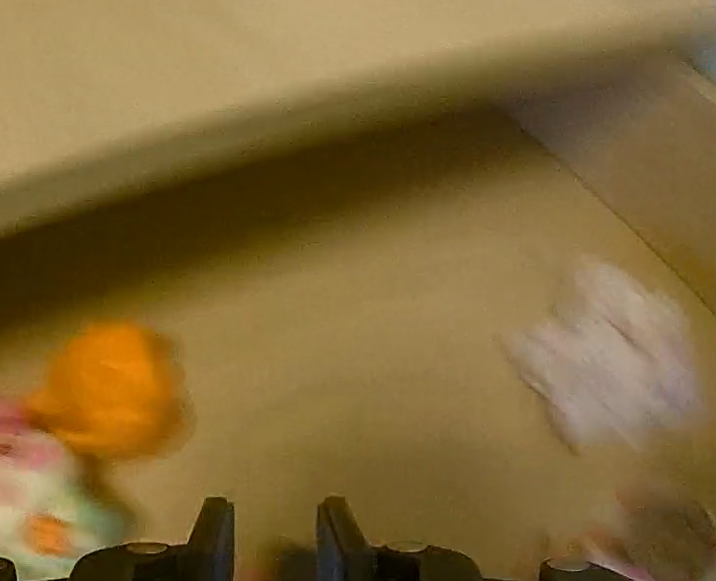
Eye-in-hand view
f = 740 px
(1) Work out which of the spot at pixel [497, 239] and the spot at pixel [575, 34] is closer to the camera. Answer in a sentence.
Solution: That's the spot at pixel [575, 34].
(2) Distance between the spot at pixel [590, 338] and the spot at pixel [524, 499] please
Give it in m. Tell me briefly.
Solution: Around 0.087 m.
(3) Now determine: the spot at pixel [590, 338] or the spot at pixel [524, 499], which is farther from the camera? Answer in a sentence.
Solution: I think the spot at pixel [590, 338].
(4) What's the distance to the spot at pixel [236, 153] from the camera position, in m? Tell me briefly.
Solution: 0.218 m from the camera.
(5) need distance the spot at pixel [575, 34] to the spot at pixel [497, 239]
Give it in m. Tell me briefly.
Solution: 0.114 m
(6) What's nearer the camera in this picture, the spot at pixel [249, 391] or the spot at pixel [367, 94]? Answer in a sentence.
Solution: I'd say the spot at pixel [367, 94].
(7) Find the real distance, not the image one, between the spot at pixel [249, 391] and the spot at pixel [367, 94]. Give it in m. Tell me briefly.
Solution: Around 0.122 m.
